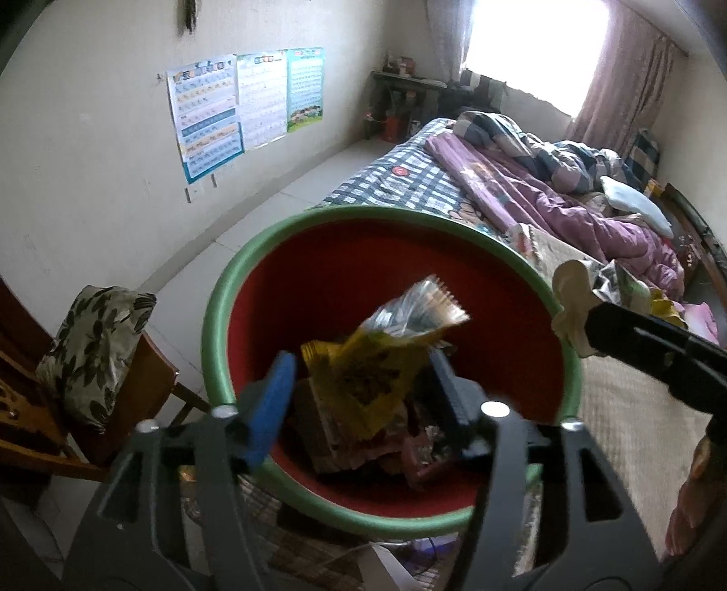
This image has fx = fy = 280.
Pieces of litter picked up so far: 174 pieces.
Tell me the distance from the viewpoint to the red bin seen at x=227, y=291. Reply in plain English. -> The camera sees the red bin seen at x=227, y=291 at a depth of 143 millimeters.
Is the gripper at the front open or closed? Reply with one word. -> Open
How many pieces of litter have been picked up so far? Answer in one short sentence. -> 174 pieces of litter have been picked up so far.
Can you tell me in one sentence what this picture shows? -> A gripper is held over a round red bin with a green rim that has wrappers in it, in a bedroom with a bed, a bright window and posters on the wall.
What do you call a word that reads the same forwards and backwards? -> A palindrome
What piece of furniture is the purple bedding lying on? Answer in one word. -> Bed
